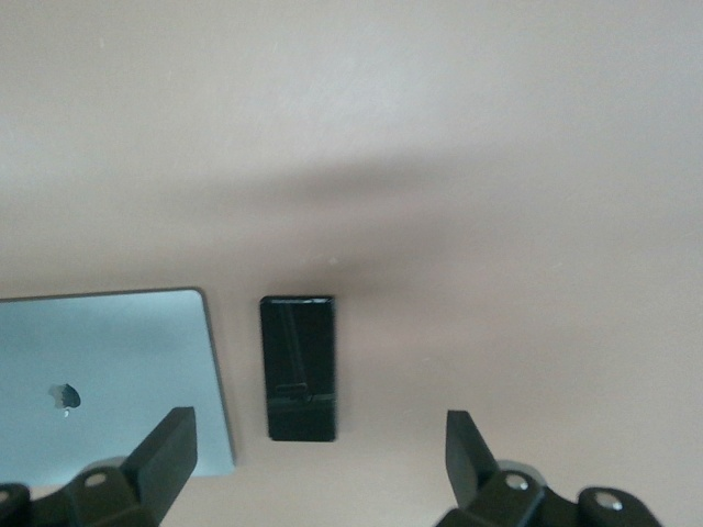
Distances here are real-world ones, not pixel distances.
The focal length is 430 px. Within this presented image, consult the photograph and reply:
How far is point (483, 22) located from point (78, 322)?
446mm

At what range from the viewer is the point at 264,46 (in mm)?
342

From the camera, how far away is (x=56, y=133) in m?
0.359

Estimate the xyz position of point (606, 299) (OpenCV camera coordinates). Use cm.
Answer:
(24.3, 3.3, 40.6)

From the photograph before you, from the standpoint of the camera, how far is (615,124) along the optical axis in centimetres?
36.1

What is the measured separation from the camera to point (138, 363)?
41.3 cm

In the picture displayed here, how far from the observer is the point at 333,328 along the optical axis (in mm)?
404

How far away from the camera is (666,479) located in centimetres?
46.9

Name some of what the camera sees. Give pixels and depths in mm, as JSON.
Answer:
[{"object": "phone", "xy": [298, 368], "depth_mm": 416}]

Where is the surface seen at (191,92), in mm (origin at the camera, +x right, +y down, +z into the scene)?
(-135, -144, 351)

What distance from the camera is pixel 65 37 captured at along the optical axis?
1.111ft

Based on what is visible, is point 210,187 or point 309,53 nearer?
point 309,53

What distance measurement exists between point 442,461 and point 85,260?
41.4 centimetres

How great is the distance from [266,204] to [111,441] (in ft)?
0.995

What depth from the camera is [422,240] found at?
389 millimetres

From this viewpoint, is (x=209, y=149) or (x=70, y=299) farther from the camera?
(x=70, y=299)

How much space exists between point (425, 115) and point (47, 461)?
51.8 centimetres

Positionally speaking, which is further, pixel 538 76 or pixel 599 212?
pixel 599 212
